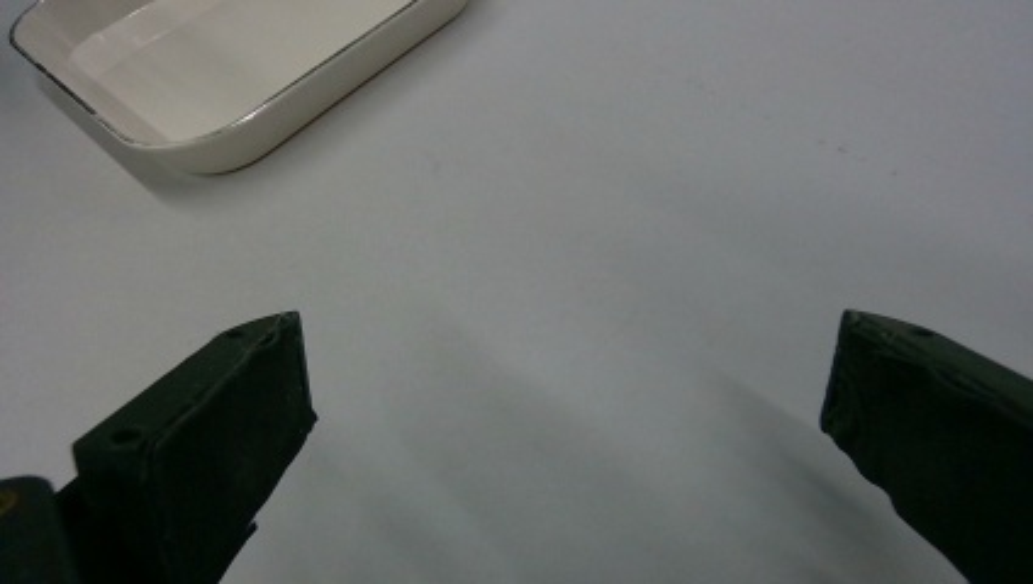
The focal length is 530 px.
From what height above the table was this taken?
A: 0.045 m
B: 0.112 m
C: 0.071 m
B
